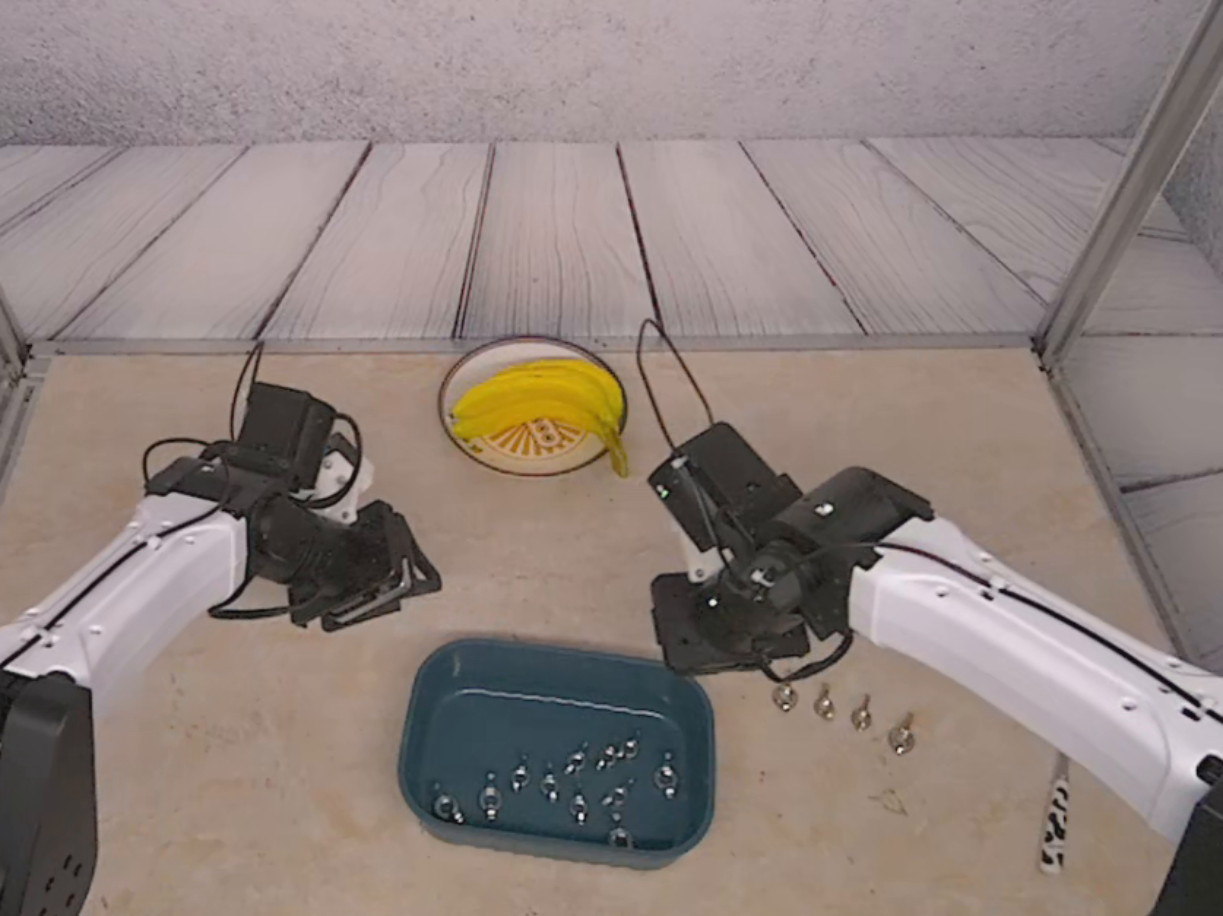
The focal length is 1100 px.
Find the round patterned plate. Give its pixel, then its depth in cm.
(523, 449), 113.4 cm
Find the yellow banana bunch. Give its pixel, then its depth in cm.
(579, 393), 111.8 cm
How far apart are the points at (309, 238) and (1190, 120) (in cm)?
85.6
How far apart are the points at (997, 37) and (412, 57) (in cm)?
52.9
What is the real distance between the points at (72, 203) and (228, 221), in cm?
15.8
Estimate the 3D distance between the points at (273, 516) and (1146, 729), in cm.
46.5
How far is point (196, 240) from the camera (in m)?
1.169
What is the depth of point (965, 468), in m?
1.128
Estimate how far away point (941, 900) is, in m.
0.850
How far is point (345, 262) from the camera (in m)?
1.191
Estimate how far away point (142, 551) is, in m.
0.593
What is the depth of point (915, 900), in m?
0.857
